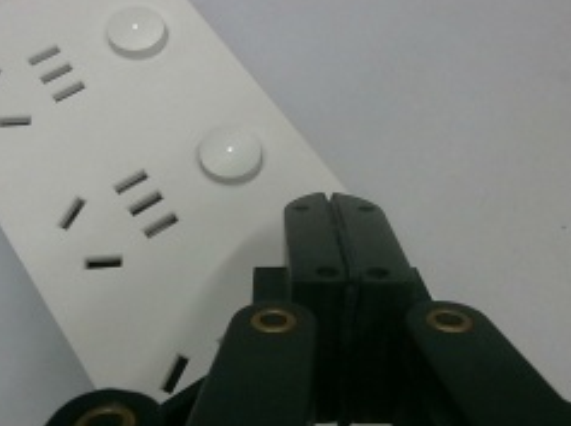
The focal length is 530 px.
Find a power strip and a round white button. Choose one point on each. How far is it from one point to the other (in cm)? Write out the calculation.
Power strip: at (136, 157), depth ≈ 12.0 cm
Round white button: at (136, 30), depth ≈ 13.0 cm
Difference across the image ≈ 3.4 cm
Depth difference = 13.0 − 12.0 = 1.0 cm
Total distance = √(difference across the image² + depth difference²) = √(3.4² + 1.0²) = 3.5 cm
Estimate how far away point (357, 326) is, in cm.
8.3
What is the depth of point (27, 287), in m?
0.138
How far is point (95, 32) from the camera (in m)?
0.131
